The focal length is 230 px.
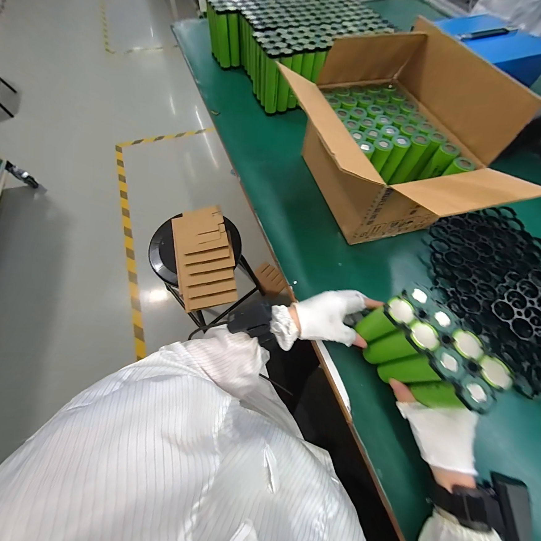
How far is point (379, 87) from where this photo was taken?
49.0 centimetres

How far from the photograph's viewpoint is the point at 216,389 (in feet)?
0.80

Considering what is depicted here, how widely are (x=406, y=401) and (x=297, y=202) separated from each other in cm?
45.3

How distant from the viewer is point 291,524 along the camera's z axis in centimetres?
21.9

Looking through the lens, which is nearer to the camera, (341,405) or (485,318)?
(341,405)

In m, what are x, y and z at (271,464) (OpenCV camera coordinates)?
(0.001, 0.194, 0.232)

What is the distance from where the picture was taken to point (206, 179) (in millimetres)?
1786

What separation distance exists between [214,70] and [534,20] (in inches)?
51.59

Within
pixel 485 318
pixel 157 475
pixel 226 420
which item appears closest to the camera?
pixel 157 475

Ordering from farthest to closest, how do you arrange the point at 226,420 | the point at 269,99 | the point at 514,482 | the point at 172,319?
the point at 172,319
the point at 269,99
the point at 514,482
the point at 226,420

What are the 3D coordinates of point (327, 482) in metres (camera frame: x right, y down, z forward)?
(0.069, 0.255, 0.279)

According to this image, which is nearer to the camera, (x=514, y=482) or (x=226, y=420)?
(x=226, y=420)

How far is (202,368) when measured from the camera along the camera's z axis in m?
0.34

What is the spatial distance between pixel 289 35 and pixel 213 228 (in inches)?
22.35

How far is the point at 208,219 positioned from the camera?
0.82 metres

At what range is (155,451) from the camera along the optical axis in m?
0.16

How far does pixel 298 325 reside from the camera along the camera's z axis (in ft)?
1.14

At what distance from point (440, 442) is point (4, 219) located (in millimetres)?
2313

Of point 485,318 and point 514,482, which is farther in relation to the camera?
point 485,318

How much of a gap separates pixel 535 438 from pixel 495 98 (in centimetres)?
51.6

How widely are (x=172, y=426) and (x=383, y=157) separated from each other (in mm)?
482

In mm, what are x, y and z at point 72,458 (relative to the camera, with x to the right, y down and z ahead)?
(-128, 122, 150)

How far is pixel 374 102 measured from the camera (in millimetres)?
464
